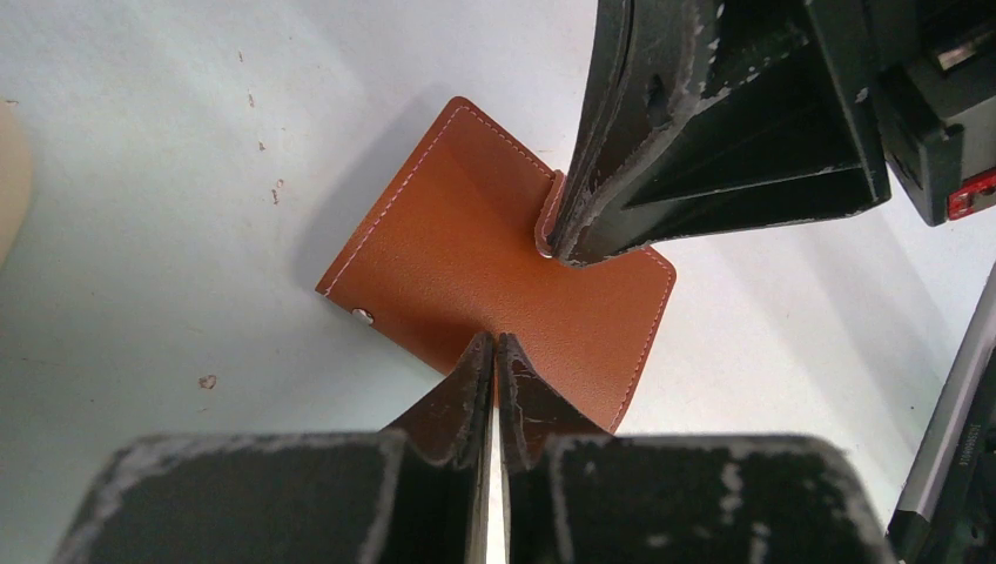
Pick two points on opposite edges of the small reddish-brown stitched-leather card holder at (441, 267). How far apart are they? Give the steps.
True size ~ 10.5 cm
Opposite edges: (385, 190), (640, 373)
Size in pixels = sqrt((640 - 385)**2 + (373 - 190)**2) = 314 px
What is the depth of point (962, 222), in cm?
36.7
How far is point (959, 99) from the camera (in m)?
0.068
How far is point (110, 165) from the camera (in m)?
0.135
